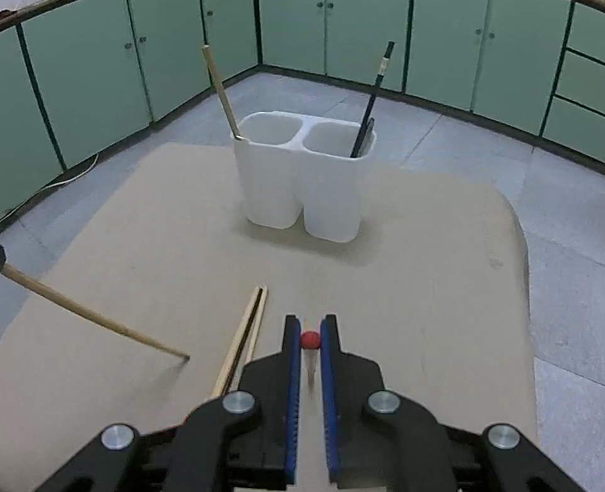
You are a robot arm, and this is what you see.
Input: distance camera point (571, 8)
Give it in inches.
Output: ~42 inches.
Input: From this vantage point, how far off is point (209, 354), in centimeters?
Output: ~35 centimeters.
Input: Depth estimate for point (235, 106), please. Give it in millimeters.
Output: ~1884 millimeters.
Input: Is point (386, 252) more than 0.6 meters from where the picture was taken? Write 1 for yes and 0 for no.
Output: 0
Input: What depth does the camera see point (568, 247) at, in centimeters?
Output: ~112 centimeters.
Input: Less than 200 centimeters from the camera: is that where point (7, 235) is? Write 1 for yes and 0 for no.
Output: 1
